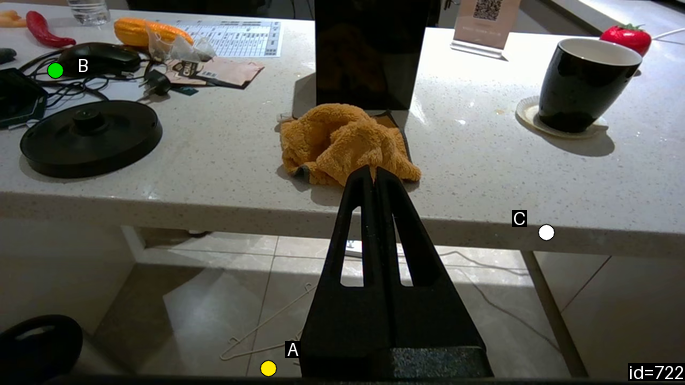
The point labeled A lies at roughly 1048 millimetres from the camera.
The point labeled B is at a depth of 482 millimetres.
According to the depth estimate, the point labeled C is 328 millimetres from the camera.
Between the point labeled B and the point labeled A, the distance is 914 millimetres.
